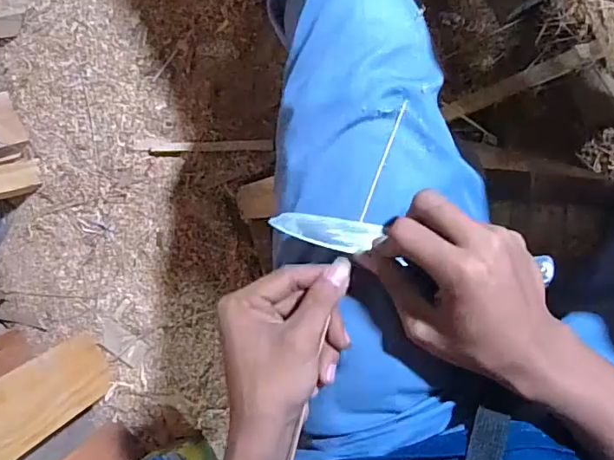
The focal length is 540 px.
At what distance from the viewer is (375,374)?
0.372 m

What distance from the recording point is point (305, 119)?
37.8 centimetres

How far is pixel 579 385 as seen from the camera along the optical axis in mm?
296

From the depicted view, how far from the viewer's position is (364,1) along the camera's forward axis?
1.195ft

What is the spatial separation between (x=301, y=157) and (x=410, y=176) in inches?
3.09

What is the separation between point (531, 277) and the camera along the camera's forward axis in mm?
319

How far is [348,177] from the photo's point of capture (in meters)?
0.365

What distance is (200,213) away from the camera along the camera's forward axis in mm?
851

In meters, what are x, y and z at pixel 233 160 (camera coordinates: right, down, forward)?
(-0.118, -0.112, 0.849)

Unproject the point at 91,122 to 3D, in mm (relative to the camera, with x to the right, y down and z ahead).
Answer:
(-385, -188, 879)

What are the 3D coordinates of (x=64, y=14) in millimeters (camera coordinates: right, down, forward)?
(-466, -405, 878)

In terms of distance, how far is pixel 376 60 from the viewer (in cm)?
36.4

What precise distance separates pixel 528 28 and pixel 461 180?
1.312 feet

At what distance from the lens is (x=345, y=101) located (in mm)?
367
